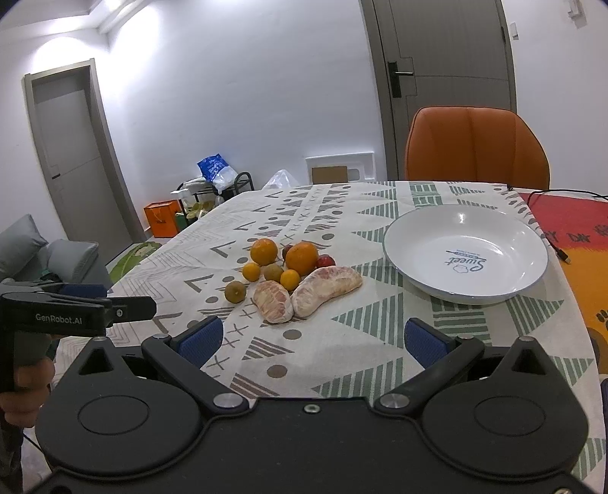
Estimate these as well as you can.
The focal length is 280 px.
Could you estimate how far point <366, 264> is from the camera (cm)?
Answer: 36.2 centimeters
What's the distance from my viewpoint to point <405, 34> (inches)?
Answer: 49.9 inches
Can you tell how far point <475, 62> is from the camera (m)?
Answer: 1.215 meters
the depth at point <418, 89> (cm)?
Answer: 143.9 centimeters
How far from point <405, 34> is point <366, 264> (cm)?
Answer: 167.5 centimeters
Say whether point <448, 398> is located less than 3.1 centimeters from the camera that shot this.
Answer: no
